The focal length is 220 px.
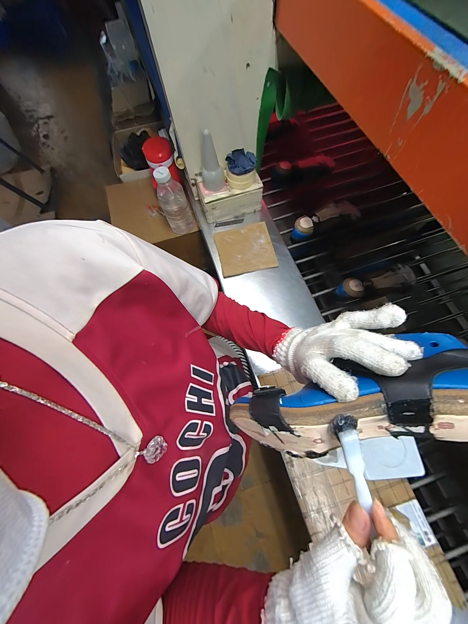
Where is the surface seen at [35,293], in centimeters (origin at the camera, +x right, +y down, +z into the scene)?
(-13.6, -1.2, 15.3)

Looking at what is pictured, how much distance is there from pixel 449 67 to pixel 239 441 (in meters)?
0.535

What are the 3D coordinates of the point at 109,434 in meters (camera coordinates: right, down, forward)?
(-0.091, 0.090, 0.164)

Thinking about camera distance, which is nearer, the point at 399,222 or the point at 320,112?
the point at 399,222

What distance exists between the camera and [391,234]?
80.4cm

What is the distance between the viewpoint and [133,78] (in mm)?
1023

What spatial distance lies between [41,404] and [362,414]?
224 millimetres

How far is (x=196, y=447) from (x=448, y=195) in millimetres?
413

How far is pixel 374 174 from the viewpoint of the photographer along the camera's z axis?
36.93 inches

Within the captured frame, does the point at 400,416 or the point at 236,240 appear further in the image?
the point at 236,240

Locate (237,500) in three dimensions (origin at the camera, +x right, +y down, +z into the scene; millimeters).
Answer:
(20, 966, 1143)

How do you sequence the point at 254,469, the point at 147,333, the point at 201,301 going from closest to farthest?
the point at 147,333 → the point at 201,301 → the point at 254,469

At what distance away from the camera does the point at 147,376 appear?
0.210m

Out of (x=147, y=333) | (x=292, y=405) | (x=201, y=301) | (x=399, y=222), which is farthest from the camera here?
(x=399, y=222)

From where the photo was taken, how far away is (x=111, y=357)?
7.17 inches

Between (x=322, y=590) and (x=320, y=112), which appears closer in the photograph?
(x=322, y=590)

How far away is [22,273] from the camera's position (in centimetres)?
15.0

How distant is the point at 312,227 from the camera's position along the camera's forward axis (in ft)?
2.335

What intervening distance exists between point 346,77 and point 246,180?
14.93 inches

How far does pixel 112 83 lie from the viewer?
49.58 inches

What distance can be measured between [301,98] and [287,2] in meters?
0.156

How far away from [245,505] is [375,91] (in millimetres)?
1717

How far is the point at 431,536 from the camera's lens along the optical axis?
44.9 cm
